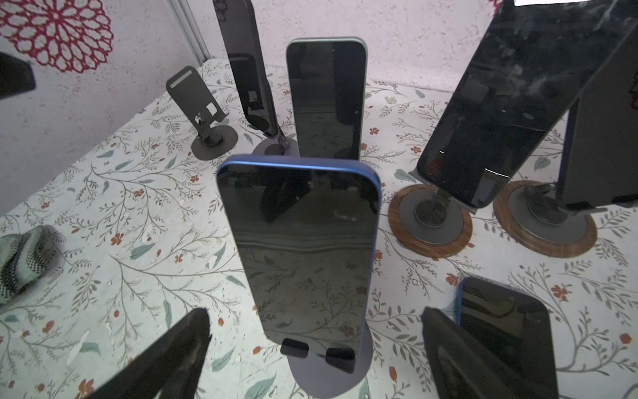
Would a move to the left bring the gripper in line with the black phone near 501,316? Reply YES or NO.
NO
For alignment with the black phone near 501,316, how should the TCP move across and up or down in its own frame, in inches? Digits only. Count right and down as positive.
6.7, 3.8
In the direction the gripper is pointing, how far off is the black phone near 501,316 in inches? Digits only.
2.8
